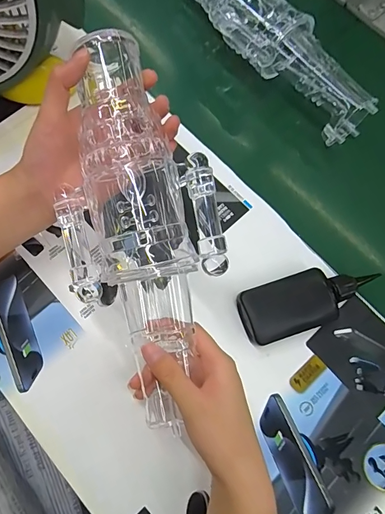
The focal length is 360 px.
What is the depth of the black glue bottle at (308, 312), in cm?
36.5
